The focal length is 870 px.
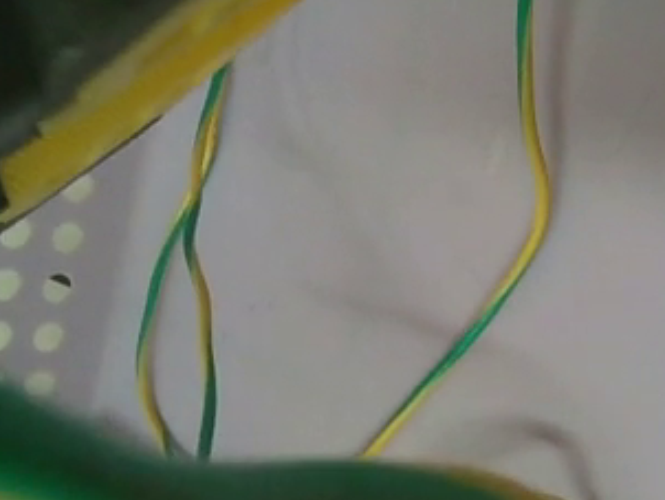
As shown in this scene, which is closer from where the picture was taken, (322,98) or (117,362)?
(322,98)

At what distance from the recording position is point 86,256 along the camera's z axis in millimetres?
266

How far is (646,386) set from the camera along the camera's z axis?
16.3 cm

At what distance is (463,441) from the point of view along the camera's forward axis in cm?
18.9

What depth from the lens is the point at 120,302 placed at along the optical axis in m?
0.271

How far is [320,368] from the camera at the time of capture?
21.8 centimetres

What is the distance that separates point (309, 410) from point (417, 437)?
33 mm

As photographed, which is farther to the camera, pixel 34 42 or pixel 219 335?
pixel 219 335

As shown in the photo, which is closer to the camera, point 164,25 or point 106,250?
point 164,25

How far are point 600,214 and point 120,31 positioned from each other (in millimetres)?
125

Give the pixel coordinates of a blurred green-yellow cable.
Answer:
(293,492)

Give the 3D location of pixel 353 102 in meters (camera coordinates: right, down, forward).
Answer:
(0.006, -0.036, 0.217)

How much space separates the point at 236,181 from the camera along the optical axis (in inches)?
9.53

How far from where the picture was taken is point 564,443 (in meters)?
0.173

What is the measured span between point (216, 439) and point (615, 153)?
0.134 m

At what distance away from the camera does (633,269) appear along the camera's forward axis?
16.7 centimetres

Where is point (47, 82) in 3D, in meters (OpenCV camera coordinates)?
(-0.021, -0.012, 0.070)

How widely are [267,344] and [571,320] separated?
0.087m
